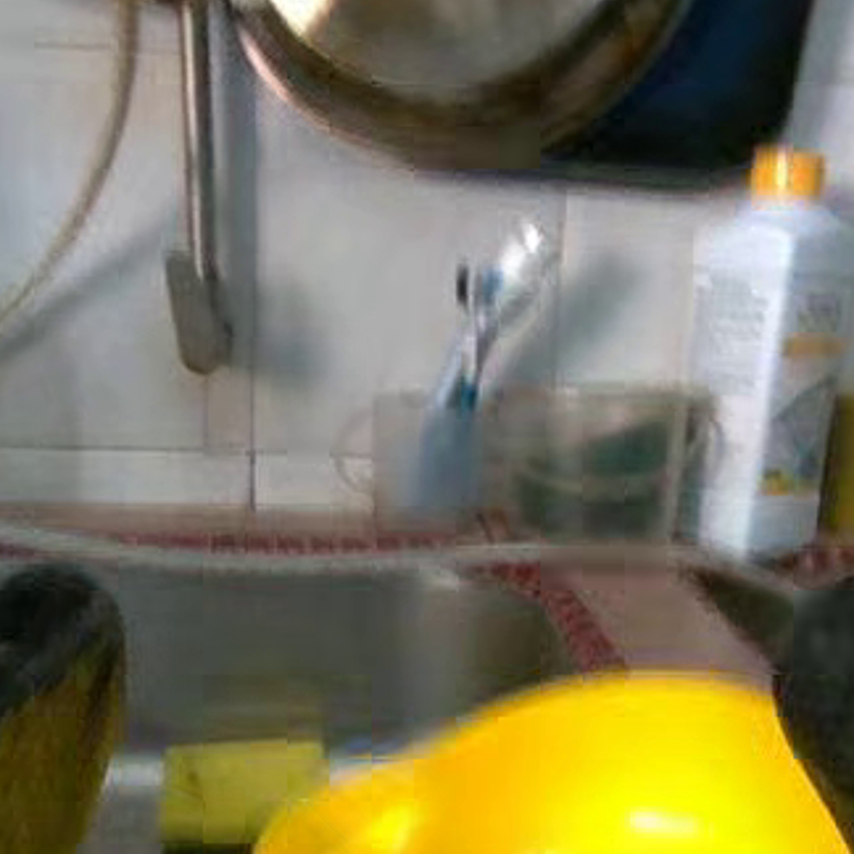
1. To close the gap between the white bottle at pixel column 778, row 272 and the yellow sponge by moving only the yellow sponge, which way should the arm slide it in the image, right or left?
right
2. Taking x to grow rightward, would the offset dx = x_centre - x_object for the yellow sponge be negative or positive?
positive
3. Would the yellow cap at pixel column 784, row 172 be right of centre in a horizontally flipped copy of this image?
no
4. Compared with the yellow sponge, does the yellow cap at pixel column 784, row 172 have more room between it and the photo's bottom edge?
yes
5. Which half of a mirrored copy of this photo contains the white bottle at pixel column 778, row 272, left or right?
left
